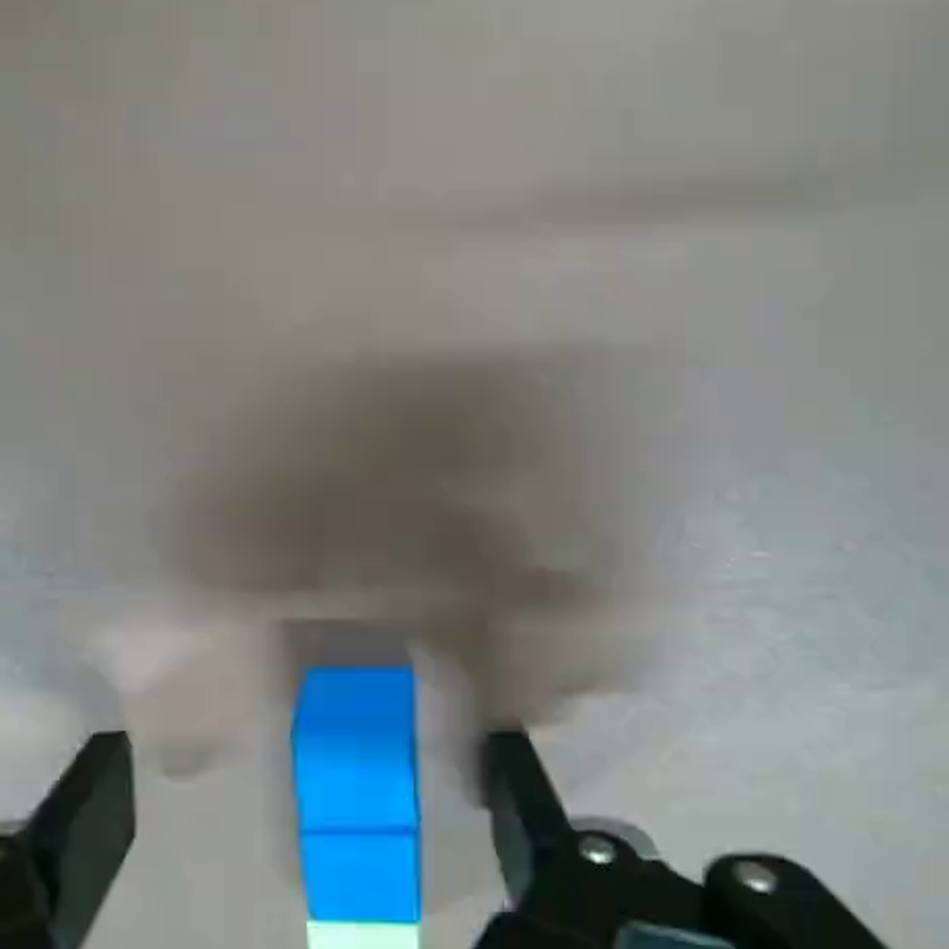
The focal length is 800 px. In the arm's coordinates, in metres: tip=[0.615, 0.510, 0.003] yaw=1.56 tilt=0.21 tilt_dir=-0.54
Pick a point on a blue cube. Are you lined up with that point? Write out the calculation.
Blue cube: pixel (359, 768)
Going straight down, the gripper lands at: (315, 749)
Offset right in the picture ≈ 0.013 m
Offset up in the picture ≈ 0.019 m (as if seen from straight overhead; perspective puts the point's pixel below the landing spot)
Picture right, in the arm's axes = (cos(yaw), sin(yaw)) = (cos(1.56), sin(1.56)) = (0.011, 1.000)
Picture up, in the arm's axes = (-sin(yaw), cos(yaw)) = (-1.000, 0.011)
Move = offset right * picture right + offset up * picture up = 0.013 * (0.011, 1.000) + 0.019 * (-1.000, 0.011) = (-0.019, 0.013) m
Target = tip + move = (0.615, 0.510) + (-0.019, 0.013) = (0.596, 0.523) m
Distance to move = sqrt((-0.019)^2 + 0.013^2) = 0.023 m
Lined up (within 0.02 m)? 0.023 >= 0.02, so no
